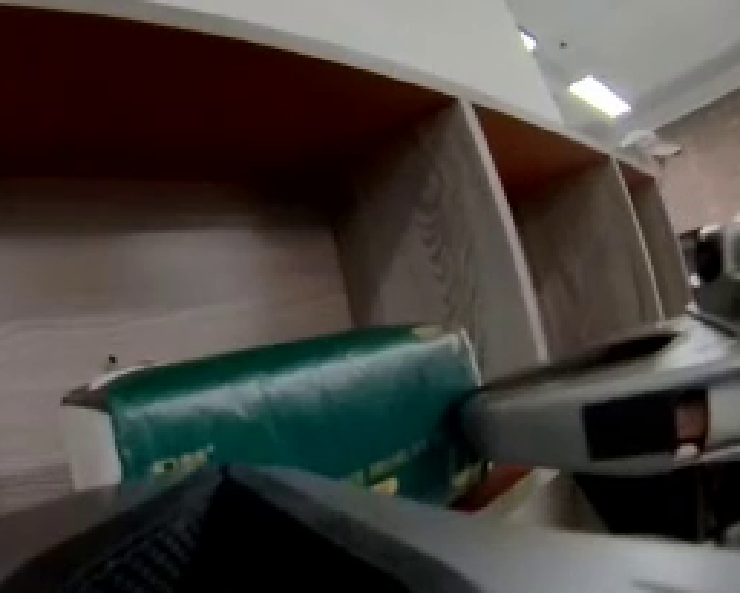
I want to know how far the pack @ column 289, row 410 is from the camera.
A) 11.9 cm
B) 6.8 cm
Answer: A
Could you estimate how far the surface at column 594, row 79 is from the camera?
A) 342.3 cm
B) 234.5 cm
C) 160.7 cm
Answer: A
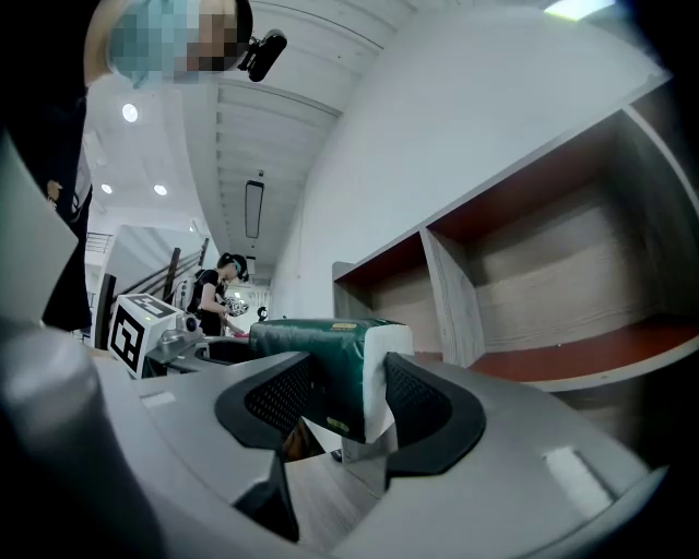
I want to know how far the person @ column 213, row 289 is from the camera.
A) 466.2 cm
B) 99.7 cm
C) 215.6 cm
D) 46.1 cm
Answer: B
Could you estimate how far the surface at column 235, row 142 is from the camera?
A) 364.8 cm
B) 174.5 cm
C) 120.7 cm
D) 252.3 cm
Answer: C
